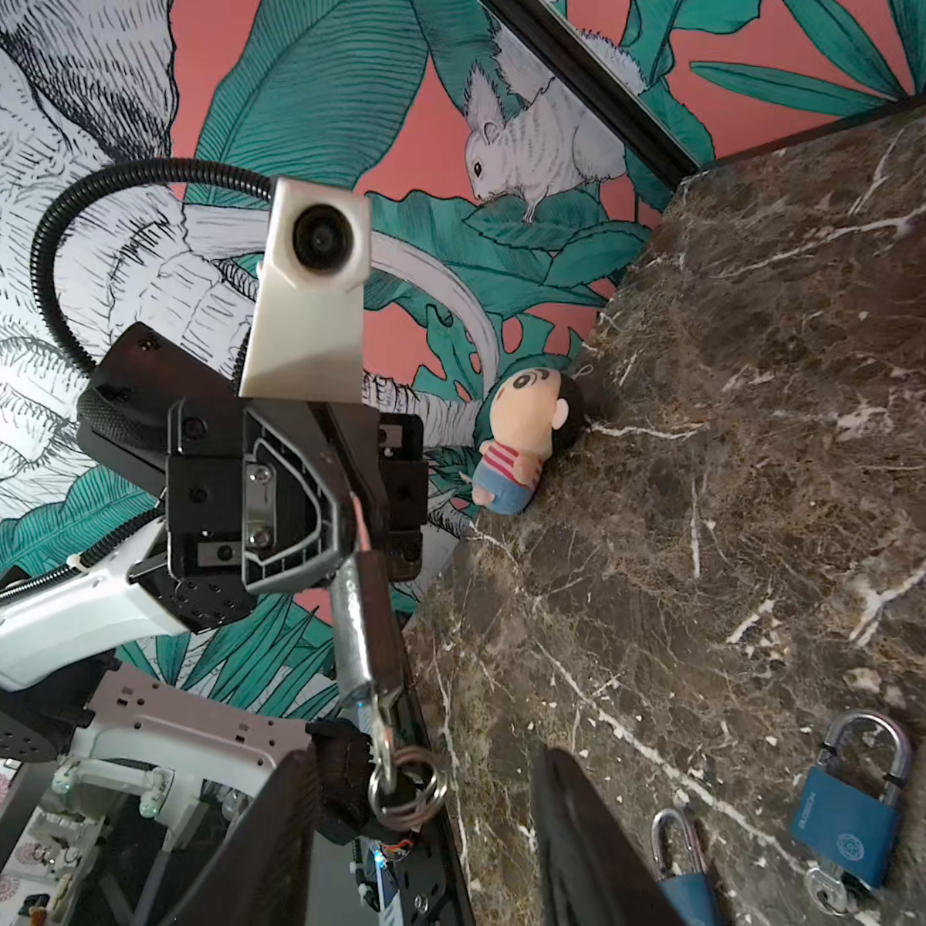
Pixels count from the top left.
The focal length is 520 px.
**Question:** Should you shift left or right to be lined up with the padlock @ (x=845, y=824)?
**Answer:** Right

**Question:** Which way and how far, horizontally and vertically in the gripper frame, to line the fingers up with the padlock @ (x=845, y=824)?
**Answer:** 0.207m right, then 0.163m down

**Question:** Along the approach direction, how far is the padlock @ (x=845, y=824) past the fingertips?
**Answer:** 0.089m

